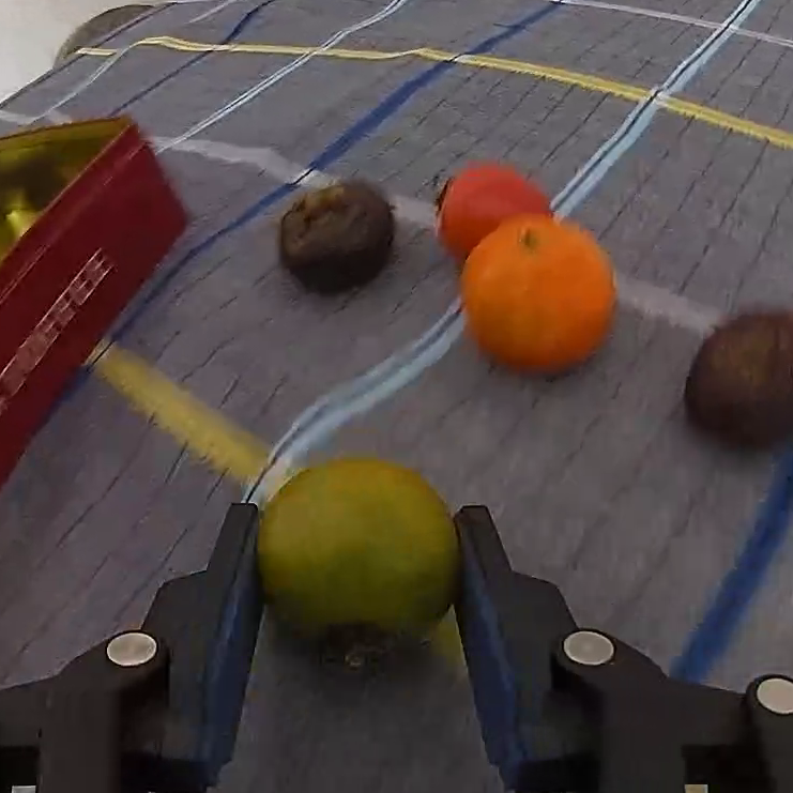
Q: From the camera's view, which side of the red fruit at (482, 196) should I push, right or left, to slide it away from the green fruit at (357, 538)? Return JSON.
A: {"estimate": "left"}
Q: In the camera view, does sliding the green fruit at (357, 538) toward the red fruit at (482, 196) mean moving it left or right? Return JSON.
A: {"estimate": "right"}
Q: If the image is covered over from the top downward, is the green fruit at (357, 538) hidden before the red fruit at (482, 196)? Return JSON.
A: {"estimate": "no"}
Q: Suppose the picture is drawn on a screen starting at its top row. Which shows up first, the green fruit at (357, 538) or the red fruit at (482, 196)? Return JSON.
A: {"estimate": "the red fruit"}
